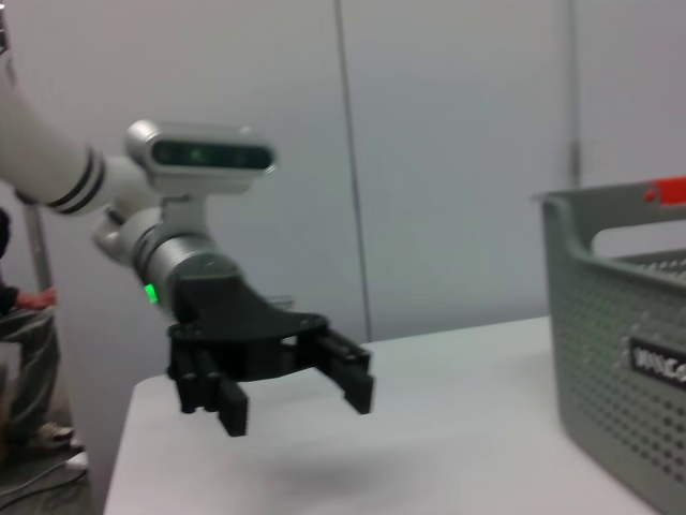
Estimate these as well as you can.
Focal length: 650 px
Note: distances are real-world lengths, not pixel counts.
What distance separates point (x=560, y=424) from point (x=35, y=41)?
about 28.6 in

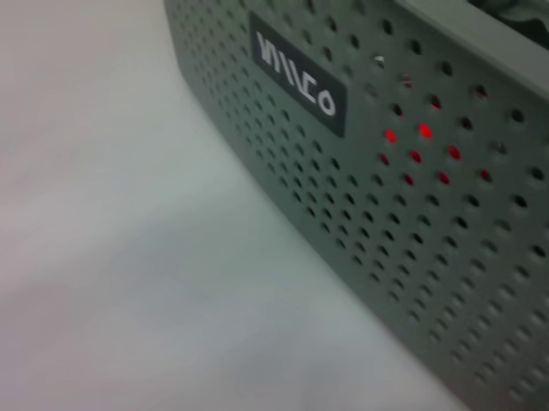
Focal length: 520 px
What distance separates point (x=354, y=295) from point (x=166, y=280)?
about 3.6 in

